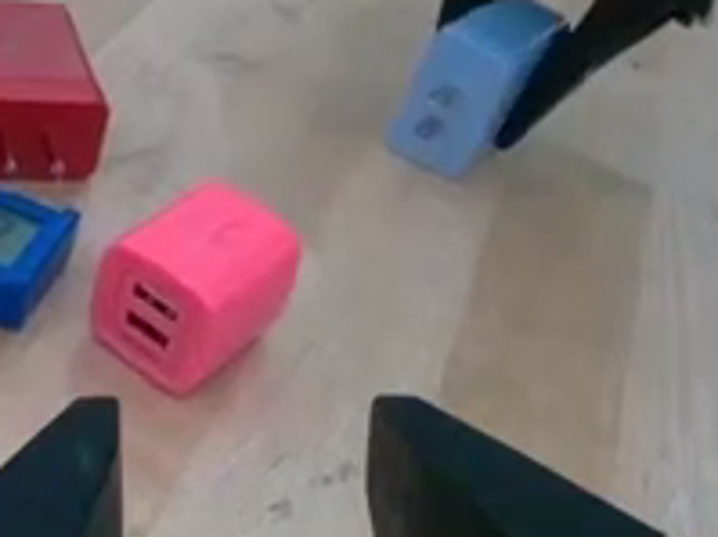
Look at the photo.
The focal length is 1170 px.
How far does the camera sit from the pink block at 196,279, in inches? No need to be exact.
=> ~10 in.
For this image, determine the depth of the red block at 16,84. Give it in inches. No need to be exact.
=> ~12 in.
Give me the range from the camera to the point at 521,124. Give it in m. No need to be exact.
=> ~0.40 m.
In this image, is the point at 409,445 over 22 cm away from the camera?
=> No.
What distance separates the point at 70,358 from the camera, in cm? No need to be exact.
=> ~28 cm.
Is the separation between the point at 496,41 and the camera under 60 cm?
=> Yes.
